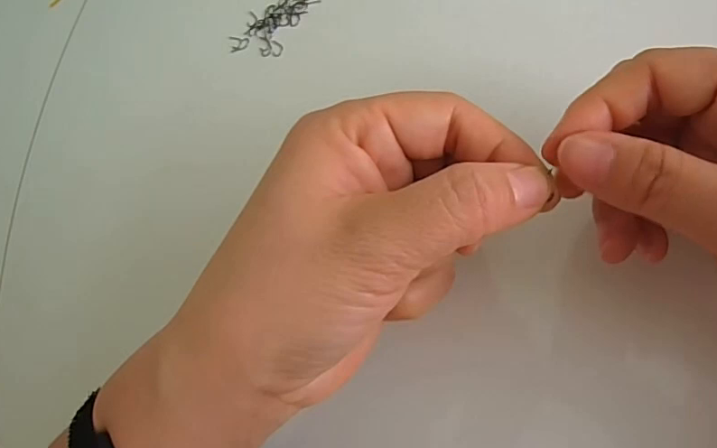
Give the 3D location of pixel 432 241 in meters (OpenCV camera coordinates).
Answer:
(0.018, 0.004, 0.133)

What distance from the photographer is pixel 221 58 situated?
10.72 inches

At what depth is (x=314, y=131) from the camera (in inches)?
6.07

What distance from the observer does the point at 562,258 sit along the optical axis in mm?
193

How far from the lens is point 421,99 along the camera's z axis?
0.156 m

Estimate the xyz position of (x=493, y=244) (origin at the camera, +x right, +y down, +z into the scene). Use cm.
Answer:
(5.0, 0.8, 20.3)

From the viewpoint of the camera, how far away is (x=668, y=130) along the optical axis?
0.160 meters

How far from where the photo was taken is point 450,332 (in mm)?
200

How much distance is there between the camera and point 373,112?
0.154 m

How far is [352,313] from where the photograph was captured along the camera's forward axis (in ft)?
0.451

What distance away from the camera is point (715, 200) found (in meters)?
0.111

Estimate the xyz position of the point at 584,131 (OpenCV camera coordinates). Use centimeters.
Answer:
(6.0, -2.6, 14.0)
